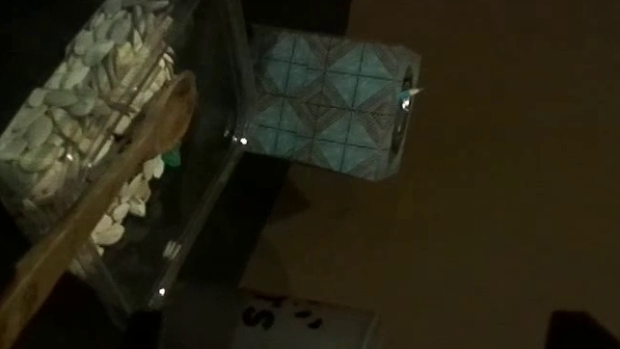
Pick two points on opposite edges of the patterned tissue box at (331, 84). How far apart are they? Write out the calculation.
Physical size ≈ 10.1 cm
Opposite edges: (319, 166), (338, 38)
Size in the image = √((338 − 319)² + (166 − 38)²) = 129 px
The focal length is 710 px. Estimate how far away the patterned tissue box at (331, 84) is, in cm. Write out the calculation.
Depth = focal length × physical size / size in the image = 710 × 10.1 / 129 = 55.6 cm
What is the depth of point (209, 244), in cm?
62.9
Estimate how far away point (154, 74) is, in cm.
40.2
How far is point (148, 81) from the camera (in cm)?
39.9
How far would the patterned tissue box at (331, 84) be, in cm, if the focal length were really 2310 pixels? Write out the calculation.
Depth = focal length × physical size / size in the image = 2310 × 10.1 / 129 = 180.9 cm
